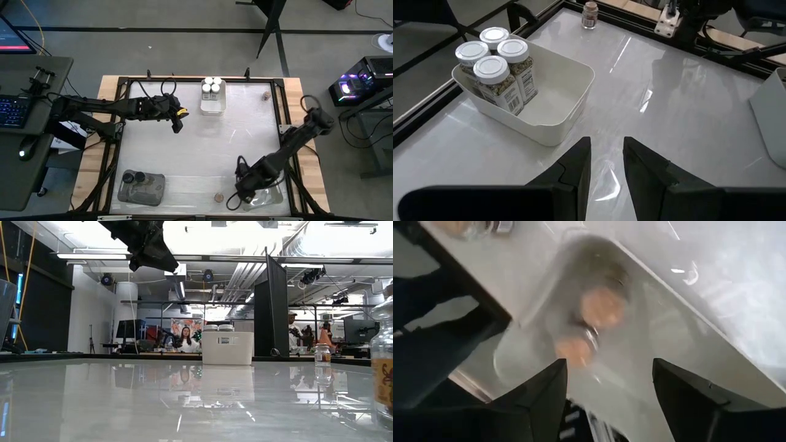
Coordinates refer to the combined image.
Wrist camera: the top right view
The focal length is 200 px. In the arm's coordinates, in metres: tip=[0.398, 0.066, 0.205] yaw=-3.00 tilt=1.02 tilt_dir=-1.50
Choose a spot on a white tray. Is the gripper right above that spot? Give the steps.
White tray: at (554, 98)
Where the gripper would land: (584, 219)
Gap right in the picture ≈ -0.062 m
Gap up in the picture ≈ 0.206 m
Picture right, in the arm's axes = (cos(yaw), sin(yaw)) = (cos(-3.00), sin(-3.00)) = (-0.990, -0.141)
Picture up, in the arm's axes = (-sin(yaw), cos(yaw)) = (0.141, -0.990)
Move = gap right × picture right + gap up × picture up = -0.062 × (-0.990, -0.141) + 0.206 × (0.141, -0.990) = (0.090, -0.195) m
Goal = tip + move = (0.398, 0.066) + (0.090, -0.195) = (0.488, -0.129) m
Distance to move = √(0.090² + (-0.195)²) = 0.215 m
Lined up (within 0.02 m)? 0.215 ≥ 0.02, so no
